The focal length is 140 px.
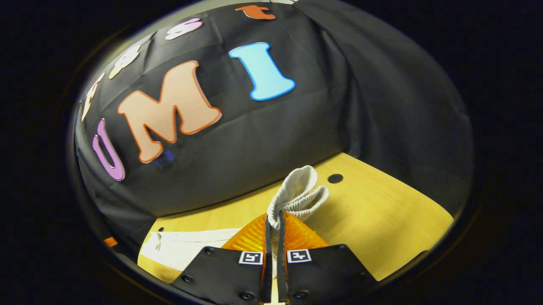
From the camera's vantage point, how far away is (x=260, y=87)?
0.41 metres

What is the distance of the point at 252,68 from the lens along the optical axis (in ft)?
1.25

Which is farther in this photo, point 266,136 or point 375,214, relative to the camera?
point 266,136

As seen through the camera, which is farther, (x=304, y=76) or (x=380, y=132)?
(x=380, y=132)

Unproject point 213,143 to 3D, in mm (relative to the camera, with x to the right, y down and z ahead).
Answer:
(-190, -50, 422)

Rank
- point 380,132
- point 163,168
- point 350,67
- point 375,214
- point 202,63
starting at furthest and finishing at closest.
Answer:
point 380,132 → point 350,67 → point 163,168 → point 202,63 → point 375,214

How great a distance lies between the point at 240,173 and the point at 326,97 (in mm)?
466

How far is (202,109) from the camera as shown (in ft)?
1.24

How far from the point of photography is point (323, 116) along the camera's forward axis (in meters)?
0.47

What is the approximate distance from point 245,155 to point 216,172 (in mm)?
129

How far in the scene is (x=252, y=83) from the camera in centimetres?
39.8

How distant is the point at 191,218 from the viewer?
460 millimetres

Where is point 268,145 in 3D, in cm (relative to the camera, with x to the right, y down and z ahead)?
(-0.9, -4.5, 46.5)

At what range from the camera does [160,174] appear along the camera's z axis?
1.283 feet

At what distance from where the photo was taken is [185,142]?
391 mm

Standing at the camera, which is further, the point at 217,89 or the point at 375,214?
the point at 217,89

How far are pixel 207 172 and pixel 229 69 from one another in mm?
427

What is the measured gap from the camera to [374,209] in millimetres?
246

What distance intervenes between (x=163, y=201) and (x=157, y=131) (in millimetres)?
354

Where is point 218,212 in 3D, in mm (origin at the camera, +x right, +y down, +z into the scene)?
(-210, 252, 472)

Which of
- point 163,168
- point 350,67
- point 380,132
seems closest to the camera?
point 163,168

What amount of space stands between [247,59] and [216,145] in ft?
1.24

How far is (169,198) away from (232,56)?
691mm
